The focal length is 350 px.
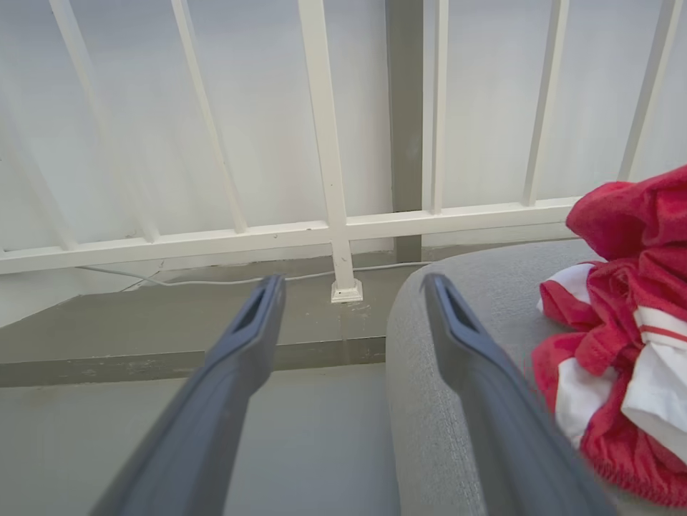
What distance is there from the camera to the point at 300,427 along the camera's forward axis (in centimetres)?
60.8

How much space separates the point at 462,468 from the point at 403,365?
12.5cm

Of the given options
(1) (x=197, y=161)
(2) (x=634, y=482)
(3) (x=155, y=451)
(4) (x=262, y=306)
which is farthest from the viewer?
(1) (x=197, y=161)

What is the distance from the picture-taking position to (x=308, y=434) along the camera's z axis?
1.950ft

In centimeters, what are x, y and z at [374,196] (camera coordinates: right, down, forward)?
(8.4, -16.2, 93.0)

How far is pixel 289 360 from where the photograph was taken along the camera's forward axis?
700 millimetres

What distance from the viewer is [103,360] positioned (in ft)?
2.319

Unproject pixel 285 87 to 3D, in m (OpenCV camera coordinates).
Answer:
(-0.132, -0.388, 0.789)

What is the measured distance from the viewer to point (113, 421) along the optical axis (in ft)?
2.151

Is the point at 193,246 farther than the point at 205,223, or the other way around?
the point at 205,223

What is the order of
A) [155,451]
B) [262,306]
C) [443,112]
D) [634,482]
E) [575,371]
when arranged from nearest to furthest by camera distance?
[155,451] → [262,306] → [634,482] → [575,371] → [443,112]

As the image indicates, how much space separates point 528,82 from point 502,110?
7.7 centimetres

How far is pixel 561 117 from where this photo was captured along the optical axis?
79.0cm

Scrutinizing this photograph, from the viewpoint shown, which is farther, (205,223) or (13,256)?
(205,223)

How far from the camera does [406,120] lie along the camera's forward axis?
777mm

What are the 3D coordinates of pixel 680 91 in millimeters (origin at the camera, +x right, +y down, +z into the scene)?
(675, -334, 667)

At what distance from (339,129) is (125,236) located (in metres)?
0.655

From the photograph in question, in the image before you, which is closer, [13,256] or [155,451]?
[155,451]

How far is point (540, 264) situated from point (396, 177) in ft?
1.720

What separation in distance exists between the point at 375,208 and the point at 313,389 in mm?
494

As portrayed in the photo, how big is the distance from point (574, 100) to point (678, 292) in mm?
790

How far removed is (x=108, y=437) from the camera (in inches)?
24.73

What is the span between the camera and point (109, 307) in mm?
853
